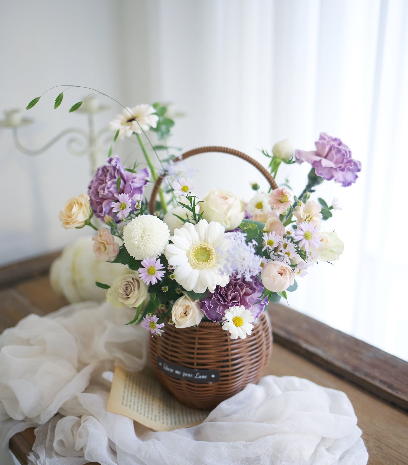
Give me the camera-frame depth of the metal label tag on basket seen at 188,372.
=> 62.1 centimetres.
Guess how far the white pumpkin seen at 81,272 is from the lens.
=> 88.5 centimetres.
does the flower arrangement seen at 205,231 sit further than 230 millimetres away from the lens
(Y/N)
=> Y.
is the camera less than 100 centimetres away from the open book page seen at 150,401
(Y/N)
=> Y.
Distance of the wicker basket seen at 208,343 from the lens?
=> 61.2 centimetres.
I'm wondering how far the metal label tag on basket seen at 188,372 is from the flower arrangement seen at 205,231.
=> 18.0 centimetres.
